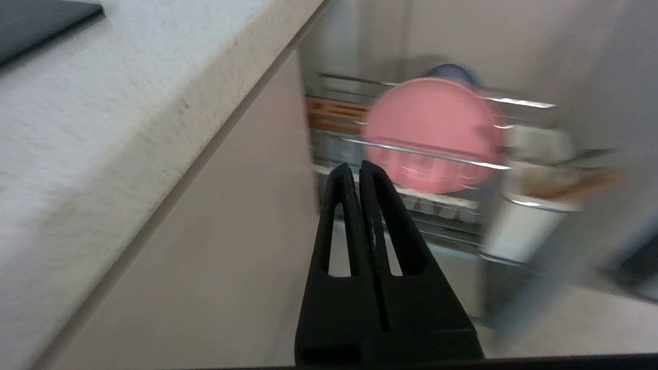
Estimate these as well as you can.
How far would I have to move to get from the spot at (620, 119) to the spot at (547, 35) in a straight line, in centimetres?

22.7 centimetres

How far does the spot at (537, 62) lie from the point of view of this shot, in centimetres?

63.2 centimetres

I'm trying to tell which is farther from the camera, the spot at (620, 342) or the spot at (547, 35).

the spot at (620, 342)

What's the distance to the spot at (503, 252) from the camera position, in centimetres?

58.3 centimetres

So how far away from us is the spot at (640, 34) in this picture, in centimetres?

46.7 centimetres

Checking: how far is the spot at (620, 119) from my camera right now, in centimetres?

44.7 centimetres

